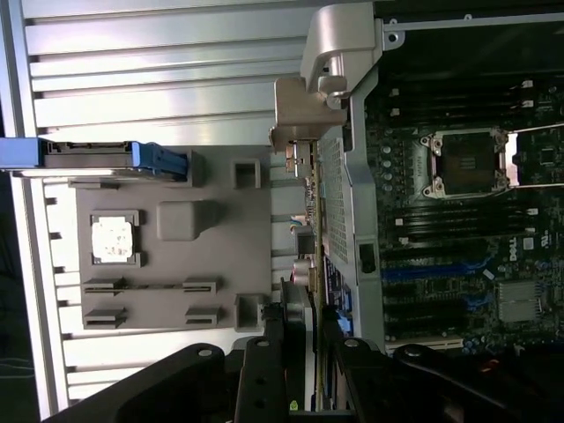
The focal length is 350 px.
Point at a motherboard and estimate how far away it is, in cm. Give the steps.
Pixel: (464, 152)
Endpoints: (465, 80), (465, 353)
Apparent size = 353 - 80 = 273 px
Physical size: about 30.2 cm
Depth = focal length * physical size / apparent size = 350 * 30.2 / 273 = 38.7 cm
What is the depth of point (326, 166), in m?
0.326
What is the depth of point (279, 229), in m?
0.400
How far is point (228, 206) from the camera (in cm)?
39.2
